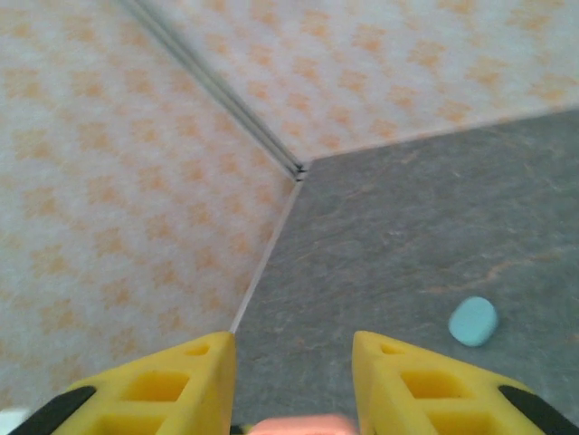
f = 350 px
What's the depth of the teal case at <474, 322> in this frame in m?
0.417 metres.

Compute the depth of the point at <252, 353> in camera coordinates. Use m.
0.647 metres.

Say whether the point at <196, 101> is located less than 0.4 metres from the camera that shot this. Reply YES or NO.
NO.

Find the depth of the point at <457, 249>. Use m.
0.510 metres.

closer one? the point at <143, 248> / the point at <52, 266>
The point at <52, 266>.

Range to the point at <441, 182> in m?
0.599 metres.

